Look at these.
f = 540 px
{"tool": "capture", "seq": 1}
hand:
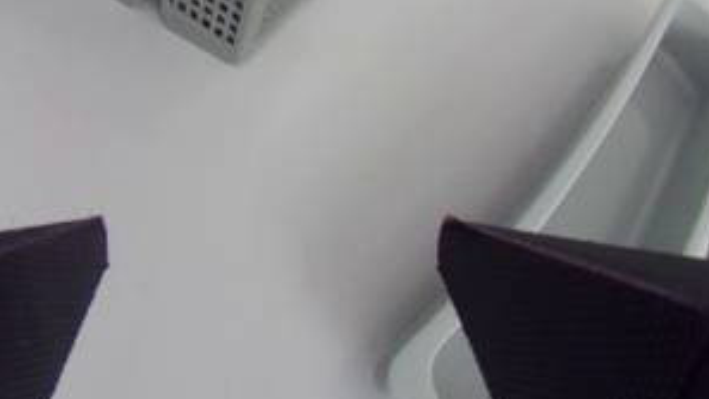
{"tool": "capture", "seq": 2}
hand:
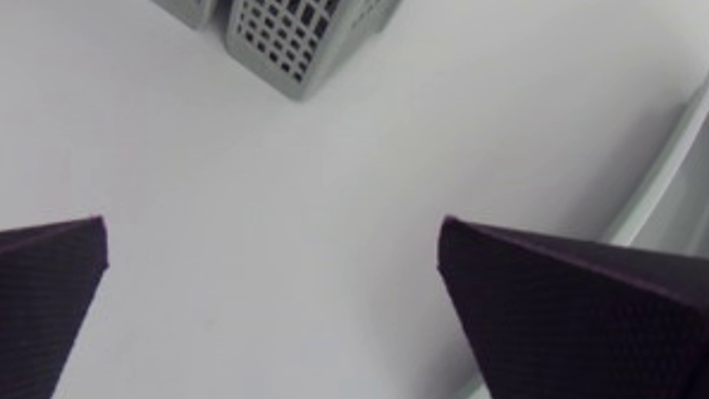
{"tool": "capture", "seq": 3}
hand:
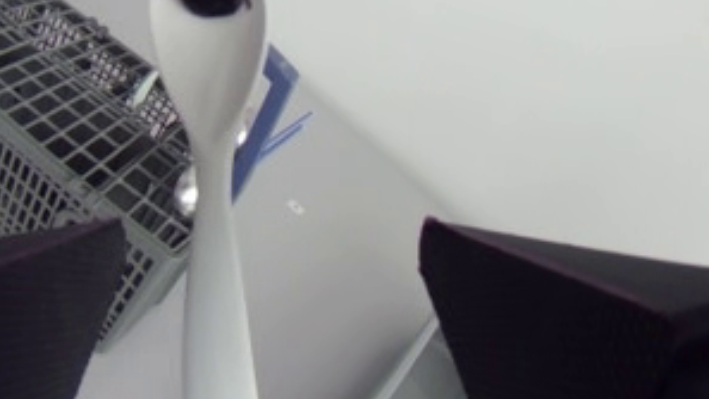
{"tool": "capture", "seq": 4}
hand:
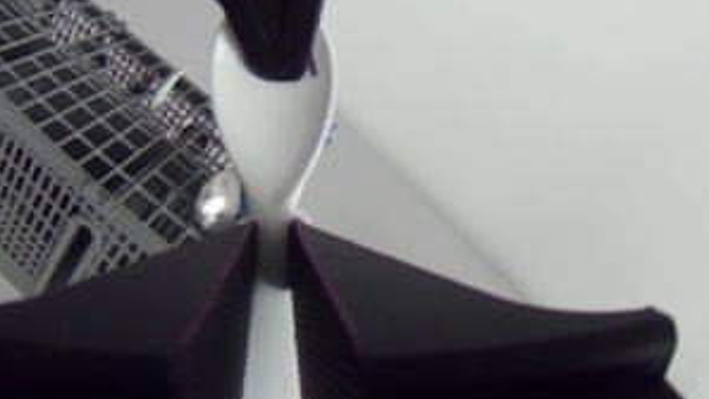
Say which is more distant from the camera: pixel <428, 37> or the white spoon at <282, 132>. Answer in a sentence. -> Of pixel <428, 37> and the white spoon at <282, 132>, the one farther from the camera is pixel <428, 37>.
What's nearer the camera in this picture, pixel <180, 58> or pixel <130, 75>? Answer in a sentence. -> Of pixel <180, 58> and pixel <130, 75>, the one in front from the camera's view is pixel <130, 75>.
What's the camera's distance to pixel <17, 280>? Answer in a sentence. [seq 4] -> The camera is separated from pixel <17, 280> by 28.9 centimetres.
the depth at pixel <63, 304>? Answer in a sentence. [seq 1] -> As far as I can tell, pixel <63, 304> is 8.1 centimetres from the camera.
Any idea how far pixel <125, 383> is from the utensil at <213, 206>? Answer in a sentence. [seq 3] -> The estimated distance from the utensil at <213, 206> to pixel <125, 383> is 26.5 centimetres.
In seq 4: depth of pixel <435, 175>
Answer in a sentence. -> The distance between the lens and pixel <435, 175> is 80.4 centimetres.
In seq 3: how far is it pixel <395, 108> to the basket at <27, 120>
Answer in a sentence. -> Taking depth into account, pixel <395, 108> and the basket at <27, 120> are 60.2 centimetres apart.
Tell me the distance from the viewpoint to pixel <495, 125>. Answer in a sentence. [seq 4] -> Pixel <495, 125> is at a depth of 75.2 centimetres.
